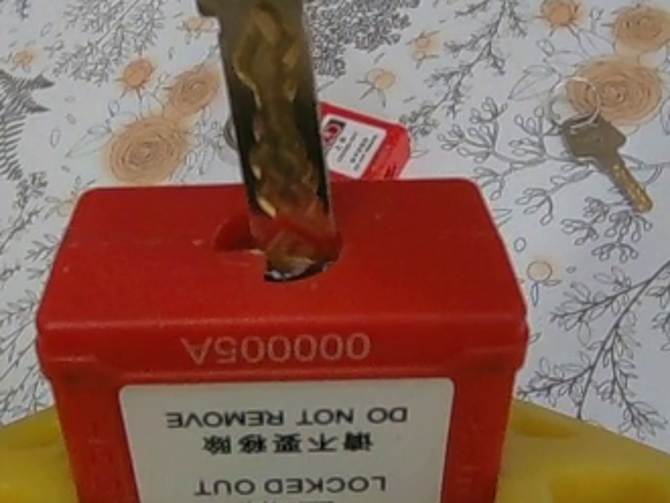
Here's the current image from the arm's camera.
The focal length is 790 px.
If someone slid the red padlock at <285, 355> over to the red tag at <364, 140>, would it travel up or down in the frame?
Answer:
Up
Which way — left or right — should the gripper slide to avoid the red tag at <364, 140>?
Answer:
Left
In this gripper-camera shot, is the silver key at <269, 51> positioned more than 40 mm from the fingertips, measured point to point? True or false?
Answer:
True
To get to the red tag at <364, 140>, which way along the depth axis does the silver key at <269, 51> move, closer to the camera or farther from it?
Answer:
Farther
